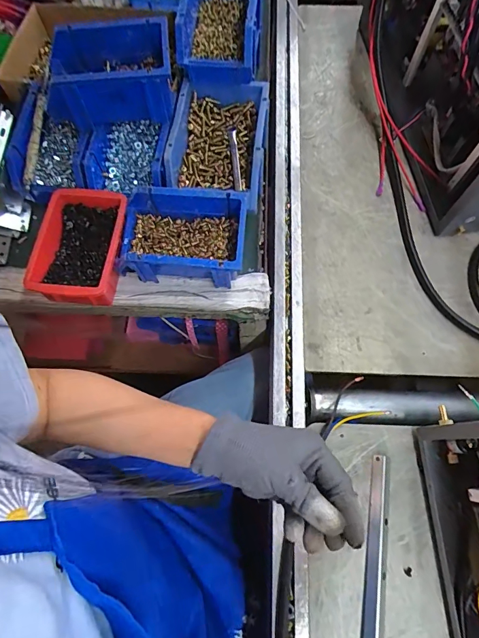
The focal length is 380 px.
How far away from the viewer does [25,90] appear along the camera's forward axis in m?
0.547

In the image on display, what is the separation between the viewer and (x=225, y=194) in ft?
1.519

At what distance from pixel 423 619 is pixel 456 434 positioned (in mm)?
206

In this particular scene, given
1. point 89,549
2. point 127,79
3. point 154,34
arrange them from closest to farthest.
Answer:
point 89,549 < point 127,79 < point 154,34

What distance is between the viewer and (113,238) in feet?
1.567

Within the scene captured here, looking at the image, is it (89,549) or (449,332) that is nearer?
(89,549)

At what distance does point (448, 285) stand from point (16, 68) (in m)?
0.762

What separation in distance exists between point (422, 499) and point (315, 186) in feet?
1.467

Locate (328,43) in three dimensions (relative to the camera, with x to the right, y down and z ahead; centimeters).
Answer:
(15.5, -48.0, 66.6)

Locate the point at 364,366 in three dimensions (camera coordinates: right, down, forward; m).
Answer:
(0.162, 0.061, 0.496)

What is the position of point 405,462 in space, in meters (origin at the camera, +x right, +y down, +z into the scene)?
(0.198, 0.172, 0.457)

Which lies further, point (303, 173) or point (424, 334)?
point (303, 173)

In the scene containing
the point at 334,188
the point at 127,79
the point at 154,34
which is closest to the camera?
the point at 127,79

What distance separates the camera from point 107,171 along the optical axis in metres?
0.532

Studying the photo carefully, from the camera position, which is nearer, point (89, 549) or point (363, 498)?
point (89, 549)

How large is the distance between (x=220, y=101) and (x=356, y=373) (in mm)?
427

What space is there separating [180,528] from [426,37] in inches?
30.64

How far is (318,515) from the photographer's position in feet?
0.985

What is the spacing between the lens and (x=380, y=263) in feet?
1.779

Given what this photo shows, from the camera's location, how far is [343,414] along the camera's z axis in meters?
0.486

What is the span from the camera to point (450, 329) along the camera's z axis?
51.3cm

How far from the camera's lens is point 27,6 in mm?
625

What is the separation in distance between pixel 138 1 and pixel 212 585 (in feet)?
2.805
